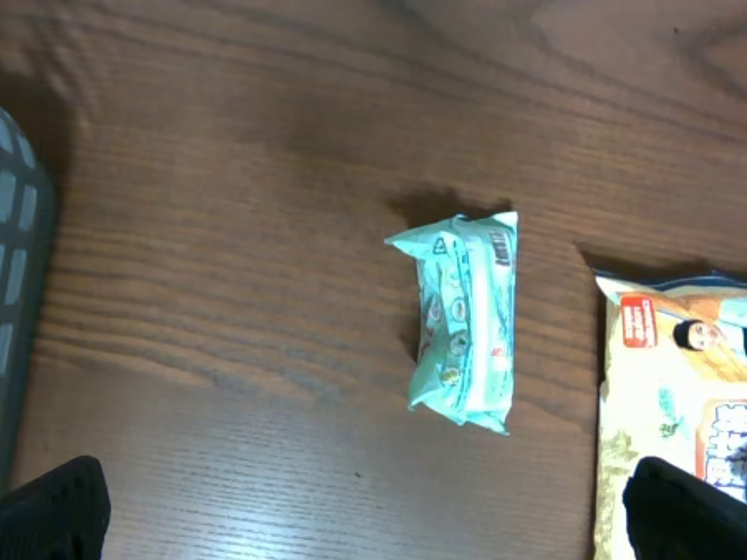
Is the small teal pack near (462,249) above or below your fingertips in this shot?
In the shot, the small teal pack near (462,249) is above the fingertips.
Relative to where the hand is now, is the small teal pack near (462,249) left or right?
Should be right.
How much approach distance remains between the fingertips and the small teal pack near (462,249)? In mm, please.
193 mm in the pointing direction.
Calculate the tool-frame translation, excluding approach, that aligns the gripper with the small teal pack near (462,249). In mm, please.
Shift 53 mm to the right and 28 mm down.
